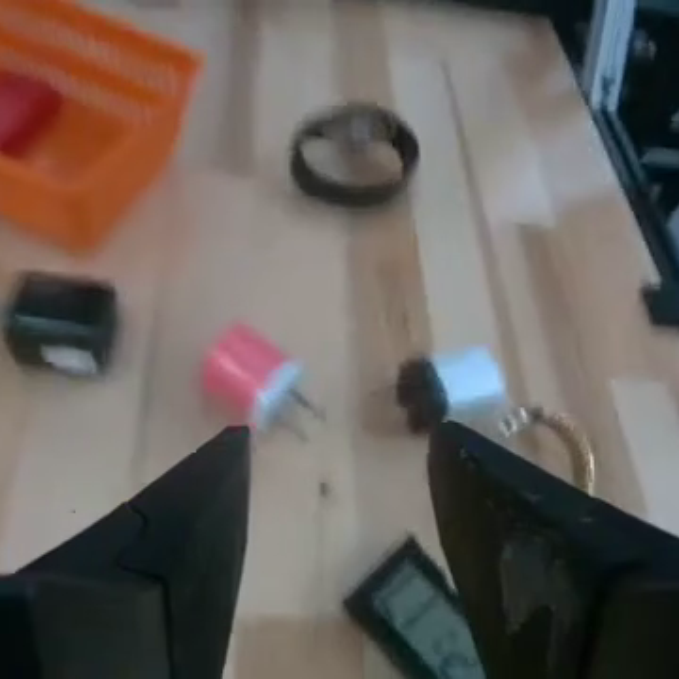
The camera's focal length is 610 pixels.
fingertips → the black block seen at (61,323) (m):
0.16
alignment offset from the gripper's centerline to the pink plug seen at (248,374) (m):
left 0.03; down 0.04
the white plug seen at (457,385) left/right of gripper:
right
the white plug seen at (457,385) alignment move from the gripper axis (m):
right 0.06; down 0.05
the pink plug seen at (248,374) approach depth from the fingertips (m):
0.13
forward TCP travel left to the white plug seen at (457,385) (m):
0.13
